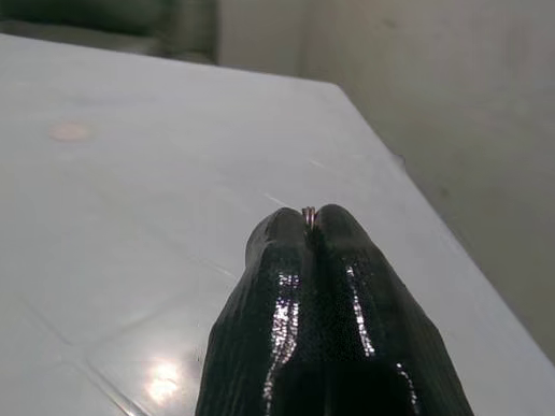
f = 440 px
Prompt: Straight-line distance, point (171,296) to point (528,362), in inches?
Response: 8.4

Prompt: Camera distance of point (148,348), in inches?
Response: 8.9

Prompt: What's the distance from my viewpoint to point (501,314), in inches?
Response: 11.5

Prompt: How far off is point (507,321) from whoever took this picture, in inches?
Response: 11.3

